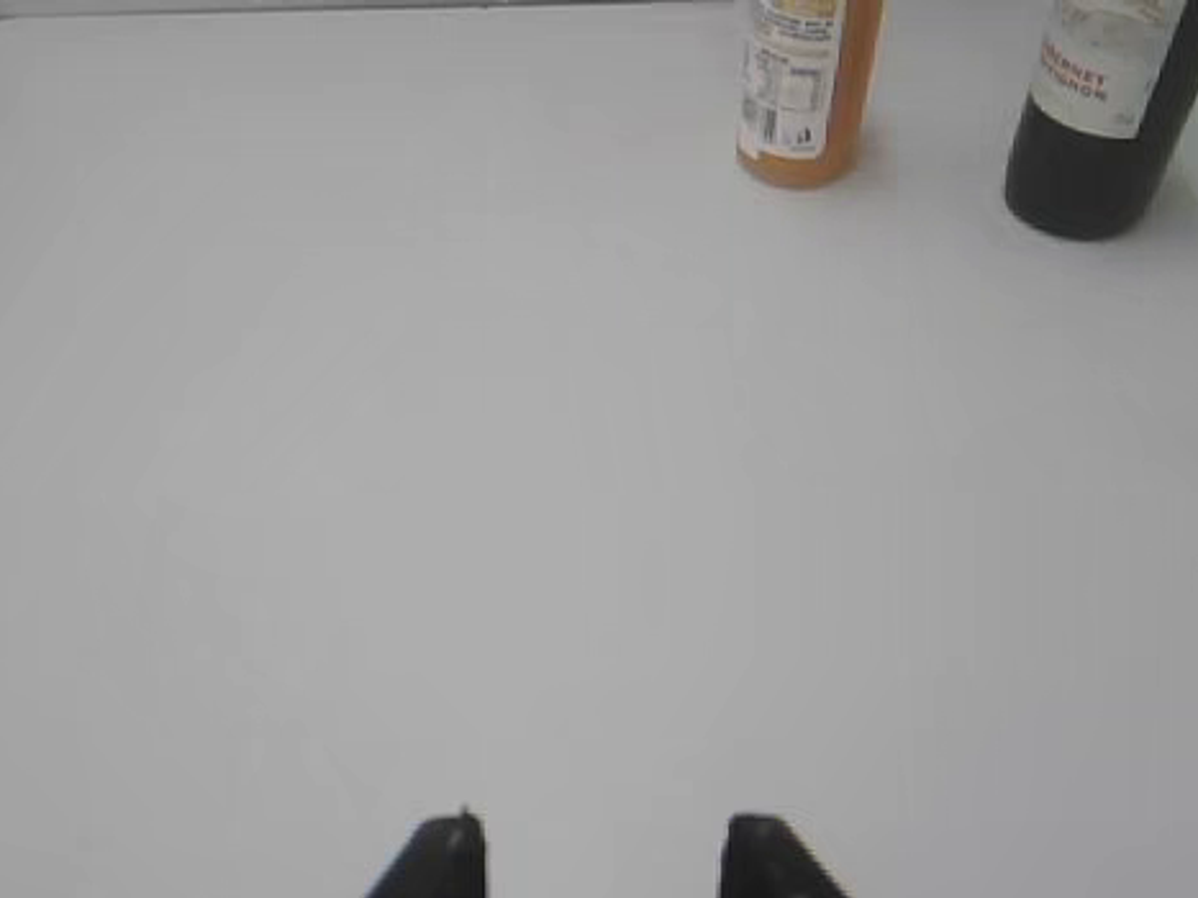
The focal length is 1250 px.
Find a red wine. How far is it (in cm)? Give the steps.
Pixel: (1119, 62)
Opposite edges: (1032, 82), (1182, 129)
Size in pixels = √((1182 − 1032)² + (129 − 82)²) = 157 px
True size ≈ 5.7 cm
Distance from the camera = focal length × true size / size in pixels = 1250 × 5.7 / 157 = 45.4 cm
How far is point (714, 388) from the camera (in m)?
0.466
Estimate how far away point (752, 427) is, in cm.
45.4
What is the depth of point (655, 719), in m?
0.377
